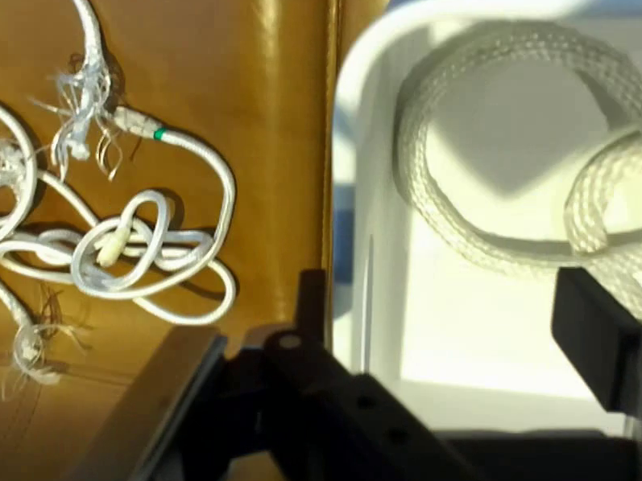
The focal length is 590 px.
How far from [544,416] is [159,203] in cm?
27.9

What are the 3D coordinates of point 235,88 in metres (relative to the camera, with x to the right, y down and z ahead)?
(-0.046, -0.083, 0.324)

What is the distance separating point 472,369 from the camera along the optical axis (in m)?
0.384

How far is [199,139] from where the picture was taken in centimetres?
34.3

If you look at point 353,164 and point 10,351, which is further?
point 10,351

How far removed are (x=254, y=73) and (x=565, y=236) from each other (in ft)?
0.624

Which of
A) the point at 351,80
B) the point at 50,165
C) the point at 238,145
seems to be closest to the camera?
the point at 351,80

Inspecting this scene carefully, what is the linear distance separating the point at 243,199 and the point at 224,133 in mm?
42

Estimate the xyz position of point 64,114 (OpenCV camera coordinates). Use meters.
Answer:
(-0.151, -0.074, 0.354)

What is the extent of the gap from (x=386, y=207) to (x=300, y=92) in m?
0.077

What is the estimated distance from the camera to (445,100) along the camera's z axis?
0.295 m

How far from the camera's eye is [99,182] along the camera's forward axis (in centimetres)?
37.3

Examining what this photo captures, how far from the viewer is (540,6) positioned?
0.401 feet

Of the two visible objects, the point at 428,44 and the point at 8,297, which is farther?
the point at 8,297

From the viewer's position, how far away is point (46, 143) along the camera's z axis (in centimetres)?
36.8

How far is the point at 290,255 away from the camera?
366mm

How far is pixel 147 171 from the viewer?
36.2 centimetres

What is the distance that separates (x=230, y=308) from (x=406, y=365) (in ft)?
0.403

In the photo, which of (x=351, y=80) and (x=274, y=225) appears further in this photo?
(x=274, y=225)

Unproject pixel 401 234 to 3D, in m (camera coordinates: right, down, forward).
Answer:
(0.046, -0.003, 0.335)

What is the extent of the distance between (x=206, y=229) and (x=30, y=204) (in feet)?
0.381

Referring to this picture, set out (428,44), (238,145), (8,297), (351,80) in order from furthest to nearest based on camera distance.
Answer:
(8,297) → (238,145) → (428,44) → (351,80)

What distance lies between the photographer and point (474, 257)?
0.336m
